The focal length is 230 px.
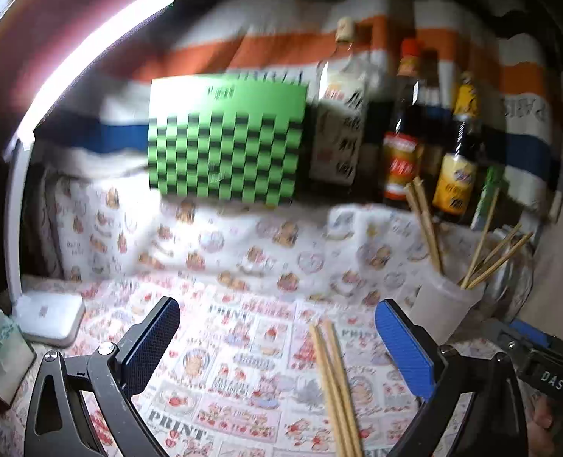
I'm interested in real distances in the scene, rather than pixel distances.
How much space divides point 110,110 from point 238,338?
367 millimetres

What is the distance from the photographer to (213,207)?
0.284 meters

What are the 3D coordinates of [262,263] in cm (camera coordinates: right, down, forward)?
(-2.6, 4.8, 31.7)

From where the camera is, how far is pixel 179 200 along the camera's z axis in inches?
11.10

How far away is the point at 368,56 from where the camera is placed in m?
0.238

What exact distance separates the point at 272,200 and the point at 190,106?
0.139m

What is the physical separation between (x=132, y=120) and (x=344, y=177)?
31.5 cm

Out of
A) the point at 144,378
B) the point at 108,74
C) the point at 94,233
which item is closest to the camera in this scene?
the point at 144,378

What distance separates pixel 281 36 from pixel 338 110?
0.157m

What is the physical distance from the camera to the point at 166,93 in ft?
0.652

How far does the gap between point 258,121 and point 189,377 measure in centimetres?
27.2

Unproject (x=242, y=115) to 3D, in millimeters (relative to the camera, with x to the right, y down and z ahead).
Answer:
(-39, -114, 212)

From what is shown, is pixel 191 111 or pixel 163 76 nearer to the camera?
pixel 191 111

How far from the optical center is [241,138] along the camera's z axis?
0.223 meters

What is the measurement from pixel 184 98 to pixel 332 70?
175 mm

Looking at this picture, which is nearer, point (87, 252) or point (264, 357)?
point (264, 357)

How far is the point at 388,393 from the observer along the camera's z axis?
0.628 feet

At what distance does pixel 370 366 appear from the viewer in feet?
0.751

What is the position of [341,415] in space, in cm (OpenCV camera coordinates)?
(6.0, 18.2, 16.6)

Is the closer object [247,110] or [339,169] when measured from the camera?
[247,110]

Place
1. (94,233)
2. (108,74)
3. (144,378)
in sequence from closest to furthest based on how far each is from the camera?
(144,378) < (108,74) < (94,233)

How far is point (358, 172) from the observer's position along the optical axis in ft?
1.058

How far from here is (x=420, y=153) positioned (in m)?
0.270
